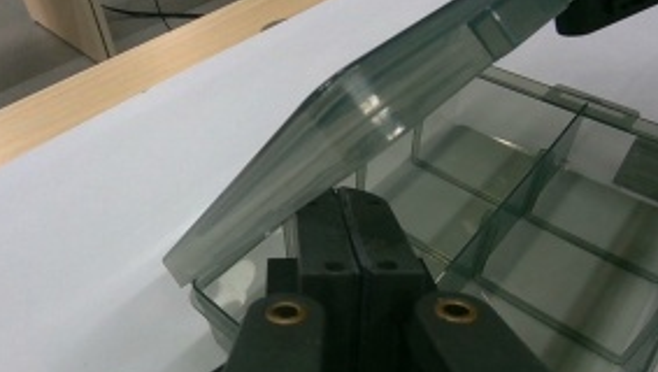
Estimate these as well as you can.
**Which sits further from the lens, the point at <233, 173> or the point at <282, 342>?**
The point at <233, 173>.

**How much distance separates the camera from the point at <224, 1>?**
75.8 inches.

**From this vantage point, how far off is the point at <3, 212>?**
10.1 inches.

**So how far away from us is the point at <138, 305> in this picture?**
8.5 inches.

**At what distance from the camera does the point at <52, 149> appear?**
11.6 inches.

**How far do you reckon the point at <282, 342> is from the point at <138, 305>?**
6.8 inches.

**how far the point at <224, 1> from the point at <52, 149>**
70.3 inches.

